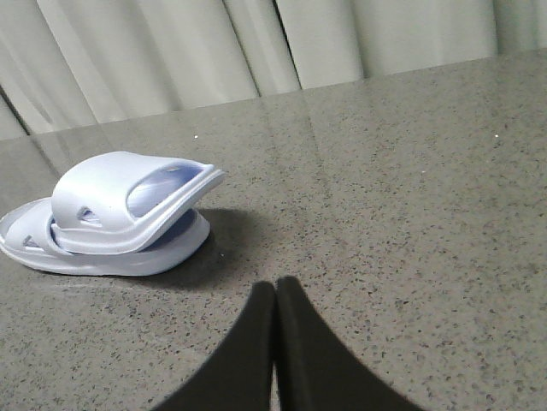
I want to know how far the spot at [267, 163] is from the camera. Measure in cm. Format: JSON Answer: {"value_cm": 46.3}
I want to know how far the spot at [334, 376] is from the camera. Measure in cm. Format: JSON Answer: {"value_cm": 6.9}
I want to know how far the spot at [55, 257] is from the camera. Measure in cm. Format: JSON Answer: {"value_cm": 37.6}
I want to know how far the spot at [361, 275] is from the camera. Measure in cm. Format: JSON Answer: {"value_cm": 27.9}
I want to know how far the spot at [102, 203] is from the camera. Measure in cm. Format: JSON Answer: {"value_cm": 29.4}
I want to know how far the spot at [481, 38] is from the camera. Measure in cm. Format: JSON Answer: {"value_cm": 51.6}
